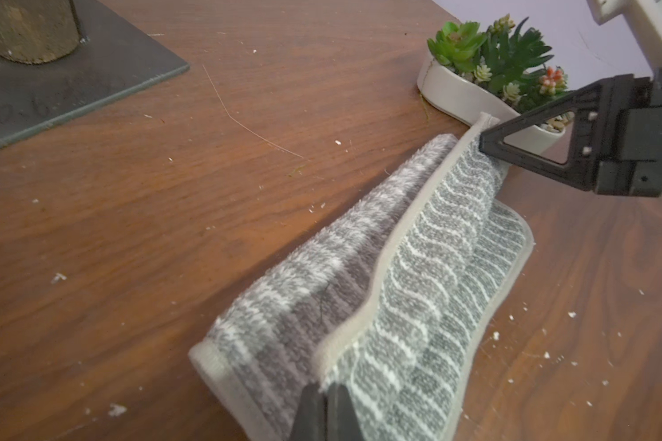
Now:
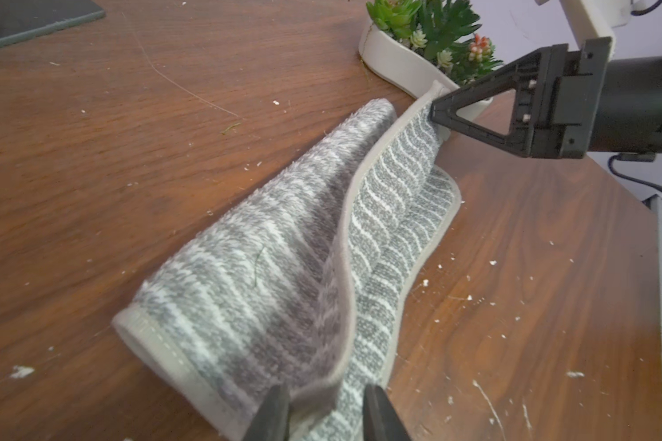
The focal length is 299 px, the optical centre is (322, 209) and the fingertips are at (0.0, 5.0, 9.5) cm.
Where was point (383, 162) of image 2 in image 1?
[439, 196]
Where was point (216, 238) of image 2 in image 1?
[283, 276]
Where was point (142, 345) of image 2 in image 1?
[212, 382]
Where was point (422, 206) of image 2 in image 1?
[488, 250]
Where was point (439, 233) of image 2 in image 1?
[509, 279]
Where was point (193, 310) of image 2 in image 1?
[259, 349]
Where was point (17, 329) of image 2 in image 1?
[114, 368]
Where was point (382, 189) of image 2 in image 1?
[442, 227]
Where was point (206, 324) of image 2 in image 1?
[272, 363]
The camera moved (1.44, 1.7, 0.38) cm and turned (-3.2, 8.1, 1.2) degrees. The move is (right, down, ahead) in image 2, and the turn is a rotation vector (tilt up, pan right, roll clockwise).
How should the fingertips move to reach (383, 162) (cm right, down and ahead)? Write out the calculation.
Match in image 1: (439, 196)
Lens distortion: small, but non-square pixels can throw off triangulation
Estimated depth ≈ 22.5 cm
Right of the camera = (x − centre x) × depth ÷ focal length = (383 − 322) × 22.5 ÷ 299 = 4.6 cm
Down from the camera = (y − centre y) × depth ÷ focal length = (162 − 209) × 22.5 ÷ 299 = -3.5 cm
From the fingertips = (right, down, depth) − fingertips = (4.6, -3.5, 22.5) − (0.0, 5.0, 9.5) = (4.6, -8.5, 13.0) cm
Would closing now pinch that exact spot? no
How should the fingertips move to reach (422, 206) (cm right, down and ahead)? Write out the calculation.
Match in image 1: (488, 250)
Lens distortion: small, but non-square pixels can throw off triangulation
Estimated depth ≈ 24.8 cm
Right of the camera = (x − centre x) × depth ÷ focal length = (422 − 322) × 24.8 ÷ 299 = 8.3 cm
Down from the camera = (y − centre y) × depth ÷ focal length = (206 − 209) × 24.8 ÷ 299 = -0.2 cm
From the fingertips = (right, down, depth) − fingertips = (8.3, -0.2, 24.8) − (0.0, 5.0, 9.5) = (8.3, -5.2, 15.3) cm
Would closing now pinch that exact spot? no
